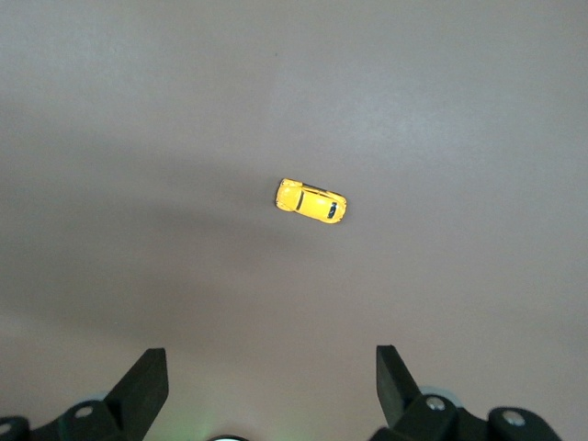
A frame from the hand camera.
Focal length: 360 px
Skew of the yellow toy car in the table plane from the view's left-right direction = 17°
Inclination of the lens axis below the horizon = 78°
